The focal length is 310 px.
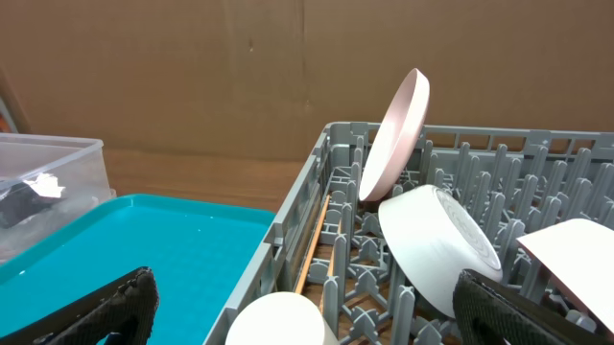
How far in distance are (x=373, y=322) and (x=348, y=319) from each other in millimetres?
27

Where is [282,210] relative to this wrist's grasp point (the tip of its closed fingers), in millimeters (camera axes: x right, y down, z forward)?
(-20, 1, 192)

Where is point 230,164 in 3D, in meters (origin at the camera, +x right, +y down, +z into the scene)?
(-0.153, -0.014, 0.648)

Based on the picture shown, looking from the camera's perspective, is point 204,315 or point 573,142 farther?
point 573,142

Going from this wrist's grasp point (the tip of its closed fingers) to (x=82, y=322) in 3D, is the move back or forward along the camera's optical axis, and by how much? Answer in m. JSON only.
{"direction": "back", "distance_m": 0.030}

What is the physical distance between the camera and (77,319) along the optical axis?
6.4cm

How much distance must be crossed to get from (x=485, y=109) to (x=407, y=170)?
17.3cm

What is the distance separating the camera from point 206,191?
542 millimetres

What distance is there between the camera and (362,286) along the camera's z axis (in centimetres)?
31.6

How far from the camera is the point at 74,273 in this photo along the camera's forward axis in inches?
14.15

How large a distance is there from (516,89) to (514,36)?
82 mm

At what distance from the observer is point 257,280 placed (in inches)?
8.41

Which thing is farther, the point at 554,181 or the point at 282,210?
the point at 554,181

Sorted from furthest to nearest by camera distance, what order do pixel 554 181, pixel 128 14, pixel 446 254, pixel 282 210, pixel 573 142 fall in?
pixel 128 14, pixel 573 142, pixel 554 181, pixel 282 210, pixel 446 254

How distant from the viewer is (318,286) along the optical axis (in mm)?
327

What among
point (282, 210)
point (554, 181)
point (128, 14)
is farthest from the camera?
point (128, 14)

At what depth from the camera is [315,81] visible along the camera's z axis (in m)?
0.571

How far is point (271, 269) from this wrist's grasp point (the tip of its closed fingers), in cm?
14.9

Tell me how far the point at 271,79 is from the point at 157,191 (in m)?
0.290

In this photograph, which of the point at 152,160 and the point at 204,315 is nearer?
the point at 204,315

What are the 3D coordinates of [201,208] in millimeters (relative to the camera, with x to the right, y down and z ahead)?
(-154, 56, 469)

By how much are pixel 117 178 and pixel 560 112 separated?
0.791 meters

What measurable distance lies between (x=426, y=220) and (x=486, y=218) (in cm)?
18.9

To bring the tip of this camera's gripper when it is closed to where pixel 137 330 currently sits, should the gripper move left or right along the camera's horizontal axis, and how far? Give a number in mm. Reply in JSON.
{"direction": "left", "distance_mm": 46}

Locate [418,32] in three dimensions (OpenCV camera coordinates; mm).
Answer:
(184, -224, 498)

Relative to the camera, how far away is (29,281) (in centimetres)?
35.2

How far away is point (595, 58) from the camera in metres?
0.459
